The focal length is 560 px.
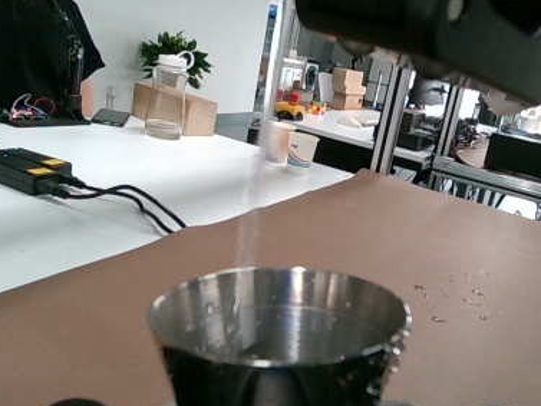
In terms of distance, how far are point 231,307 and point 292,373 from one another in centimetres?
4.8

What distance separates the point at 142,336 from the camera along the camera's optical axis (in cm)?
49.2

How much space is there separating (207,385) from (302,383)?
0.016 meters

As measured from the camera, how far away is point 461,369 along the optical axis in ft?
1.698

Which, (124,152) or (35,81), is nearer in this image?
(124,152)

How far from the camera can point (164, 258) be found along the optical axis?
2.156 ft

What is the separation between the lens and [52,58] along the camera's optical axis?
63.03 inches

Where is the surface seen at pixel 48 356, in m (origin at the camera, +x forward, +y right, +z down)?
(0.446, -0.167, 0.116)

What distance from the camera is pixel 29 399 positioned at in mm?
397

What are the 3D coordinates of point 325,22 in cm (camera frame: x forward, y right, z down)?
(14.8, 1.5, -4.9)

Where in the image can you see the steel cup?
(280, 357)

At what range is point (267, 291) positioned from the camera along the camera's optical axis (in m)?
0.145

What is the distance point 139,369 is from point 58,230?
32.8 centimetres

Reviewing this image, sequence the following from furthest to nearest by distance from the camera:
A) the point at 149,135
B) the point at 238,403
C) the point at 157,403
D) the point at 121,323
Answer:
the point at 149,135 > the point at 121,323 > the point at 157,403 > the point at 238,403

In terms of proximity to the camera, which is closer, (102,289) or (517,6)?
(517,6)

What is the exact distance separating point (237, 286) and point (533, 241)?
0.999 meters

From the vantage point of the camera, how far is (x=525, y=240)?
0.997 meters

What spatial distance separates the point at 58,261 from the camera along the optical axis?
630 mm
